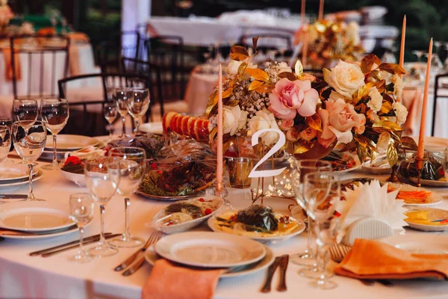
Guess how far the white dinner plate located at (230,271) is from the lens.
approximately 1.89 meters
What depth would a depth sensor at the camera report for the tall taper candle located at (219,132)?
approximately 2.26 meters
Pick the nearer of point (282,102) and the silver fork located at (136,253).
the silver fork located at (136,253)
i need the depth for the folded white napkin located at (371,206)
approximately 2.08 meters
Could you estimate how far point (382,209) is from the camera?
approximately 2.10 meters
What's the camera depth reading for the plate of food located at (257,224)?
approximately 2.09 meters
